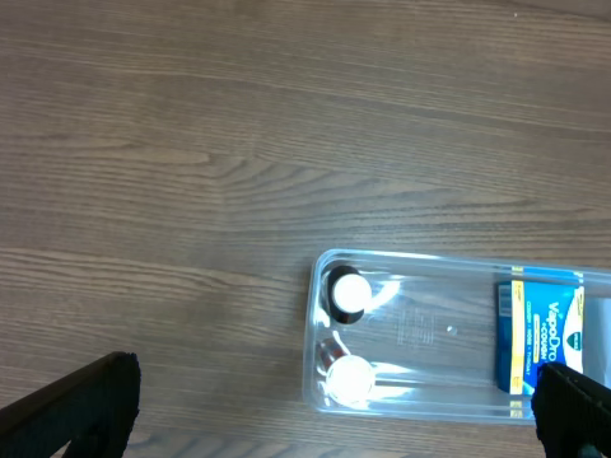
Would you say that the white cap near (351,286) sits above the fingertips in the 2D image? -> yes
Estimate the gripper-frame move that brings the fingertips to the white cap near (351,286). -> right 13 millimetres, down 109 millimetres, forward 199 millimetres
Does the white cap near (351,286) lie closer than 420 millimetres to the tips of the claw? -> yes
